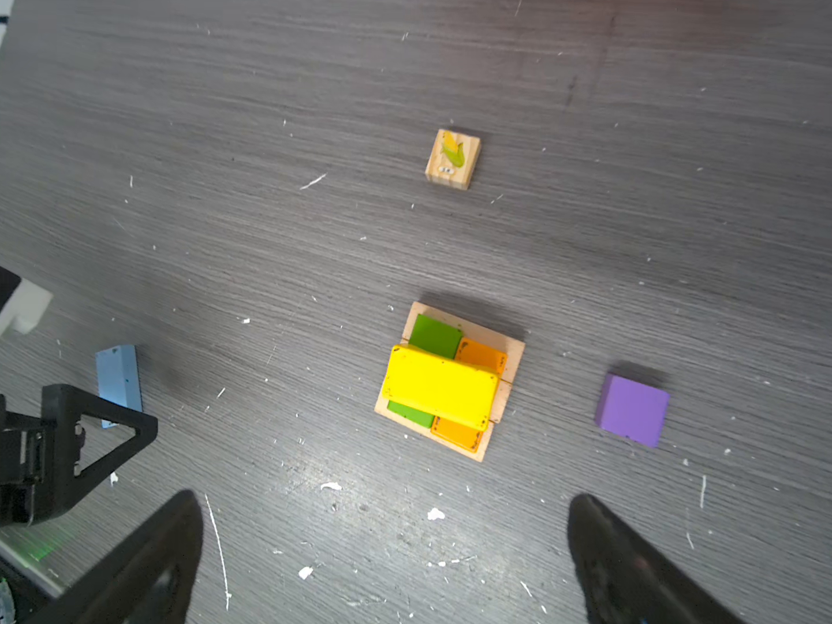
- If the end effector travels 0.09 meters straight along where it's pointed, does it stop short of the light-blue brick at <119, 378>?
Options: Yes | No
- Yes
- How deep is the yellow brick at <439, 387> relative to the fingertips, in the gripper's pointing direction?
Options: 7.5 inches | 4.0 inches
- 4.0 inches
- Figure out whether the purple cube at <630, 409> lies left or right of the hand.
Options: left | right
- right
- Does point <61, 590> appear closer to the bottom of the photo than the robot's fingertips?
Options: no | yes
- yes
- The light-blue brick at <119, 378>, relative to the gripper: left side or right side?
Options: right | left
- left
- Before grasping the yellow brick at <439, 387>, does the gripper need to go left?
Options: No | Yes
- No
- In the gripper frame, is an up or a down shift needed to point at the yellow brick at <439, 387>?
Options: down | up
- down
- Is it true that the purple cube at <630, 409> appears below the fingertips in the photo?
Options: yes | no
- no
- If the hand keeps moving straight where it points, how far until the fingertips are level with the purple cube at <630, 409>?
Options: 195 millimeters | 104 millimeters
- 104 millimeters
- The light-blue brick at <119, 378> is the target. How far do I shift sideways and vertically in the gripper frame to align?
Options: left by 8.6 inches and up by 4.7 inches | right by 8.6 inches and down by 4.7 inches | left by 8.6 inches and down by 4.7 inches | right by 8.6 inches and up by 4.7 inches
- left by 8.6 inches and down by 4.7 inches
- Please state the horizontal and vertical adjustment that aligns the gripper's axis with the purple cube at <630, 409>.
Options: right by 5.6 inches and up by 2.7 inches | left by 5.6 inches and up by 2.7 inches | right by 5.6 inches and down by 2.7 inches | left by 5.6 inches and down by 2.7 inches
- right by 5.6 inches and down by 2.7 inches
